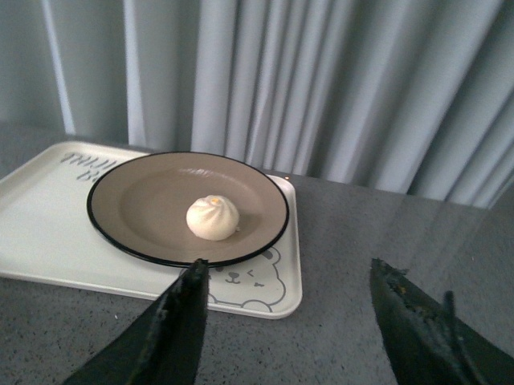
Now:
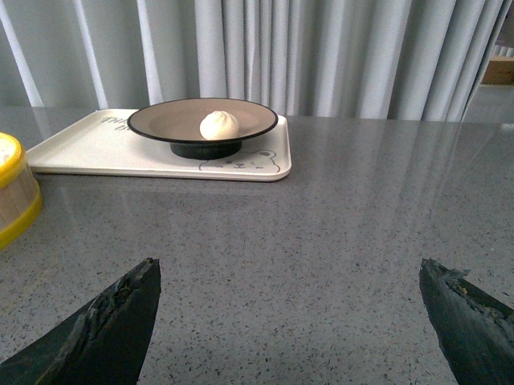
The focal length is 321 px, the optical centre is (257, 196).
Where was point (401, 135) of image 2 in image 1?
[425, 228]
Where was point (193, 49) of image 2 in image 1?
[190, 81]
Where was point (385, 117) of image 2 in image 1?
[404, 192]
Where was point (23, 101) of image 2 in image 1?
out of view
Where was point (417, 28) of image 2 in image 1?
[462, 101]
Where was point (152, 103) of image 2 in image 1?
[131, 139]
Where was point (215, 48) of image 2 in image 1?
[218, 88]
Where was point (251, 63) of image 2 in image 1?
[260, 112]
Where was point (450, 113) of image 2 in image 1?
[478, 197]
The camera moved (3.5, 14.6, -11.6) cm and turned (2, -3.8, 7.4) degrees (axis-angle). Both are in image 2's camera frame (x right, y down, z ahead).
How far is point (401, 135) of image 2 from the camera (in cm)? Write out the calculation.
In image 1: (425, 228)
Lens distortion: small
Corrected for the turn = (425, 228) rotated by (-2, 3.8, -7.4) degrees = (457, 217)
Parallax in y = 217 − 135 = 82 px
Pixels from centre = 217 − 196 = 21 px
Depth = (focal length × move down − pixels from centre × move ahead) / parallax = (321 × 14.6 − 21 × (-11.6)) / 82 = (4686.6 − (-243.6)) / 82 = 4930.2 / 82 = 60.1 cm
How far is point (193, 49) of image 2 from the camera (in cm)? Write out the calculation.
In image 1: (190, 81)
Lens distortion: small
Corrected for the turn = (190, 81) rotated by (-2, 3.8, -7.4) degrees = (199, 103)
Parallax in y = 103 − 49 = 54 px
Pixels from centre = 103 − 196 = -93 px
Depth = (focal length × move down − pixels from centre × move ahead) / parallax = (321 × 14.6 − (-93) × (-11.6)) / 54 = (4686.6 − 1078.8) / 54 = 3607.8 / 54 = 66.8 cm
